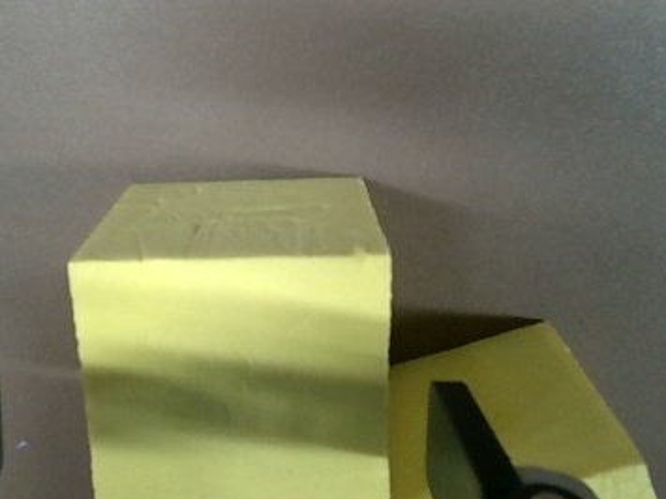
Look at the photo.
From the camera's spot, on which side of the yellow foam cube at (231,299) should I tell someone to look for the yellow block at (548,417), left or right? Format: JSON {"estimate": "right"}
Putting the yellow block at (548,417) into the spot the yellow foam cube at (231,299) currently occupies means moving it which way in the image, right or left? Format: JSON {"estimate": "left"}
Rotate this image 180 degrees: would the yellow foam cube at (231,299) then appear lower than the yellow block at (548,417)? Format: JSON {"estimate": "yes"}
In standard image coordinates, where y grows downward, which of the yellow foam cube at (231,299) or the yellow block at (548,417) has the larger y value? Format: JSON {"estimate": "the yellow block"}
